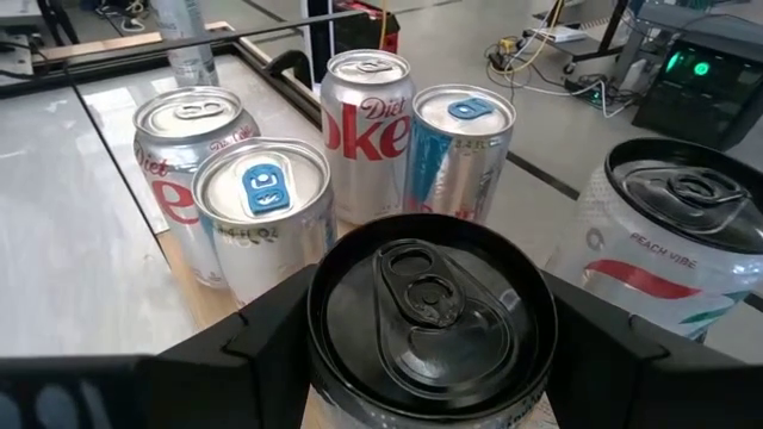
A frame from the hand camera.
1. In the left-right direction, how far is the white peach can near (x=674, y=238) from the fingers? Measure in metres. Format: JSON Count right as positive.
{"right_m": 0.070}
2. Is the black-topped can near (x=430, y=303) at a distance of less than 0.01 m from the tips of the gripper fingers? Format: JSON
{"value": false}
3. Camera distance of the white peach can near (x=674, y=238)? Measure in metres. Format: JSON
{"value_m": 0.108}
